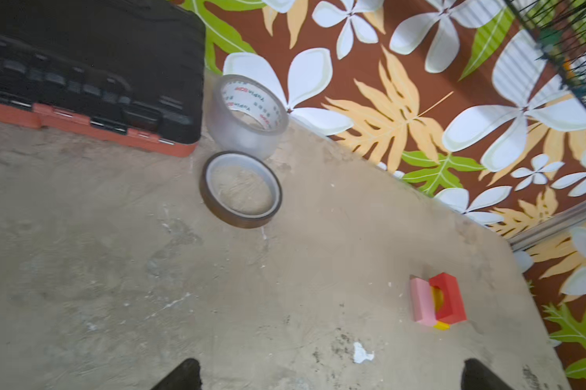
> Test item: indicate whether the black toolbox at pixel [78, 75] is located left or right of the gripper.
left
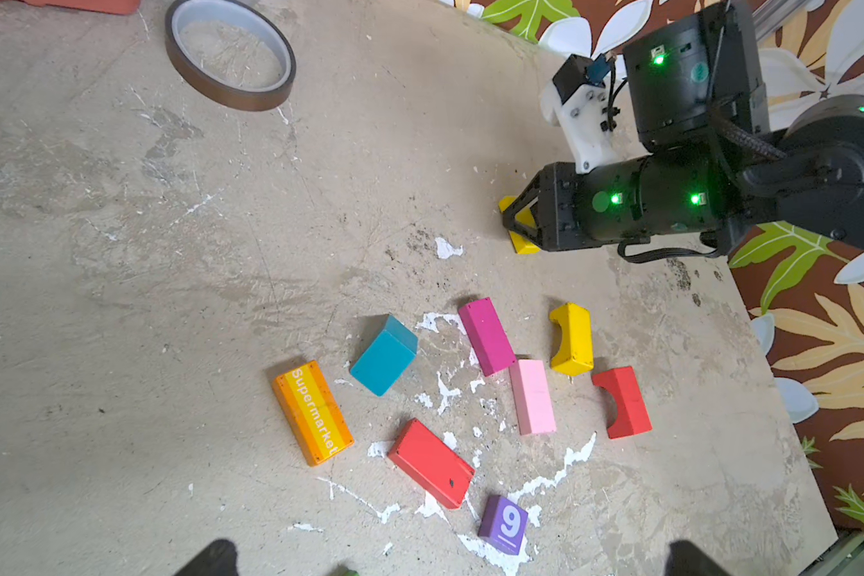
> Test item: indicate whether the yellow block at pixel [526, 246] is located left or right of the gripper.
right
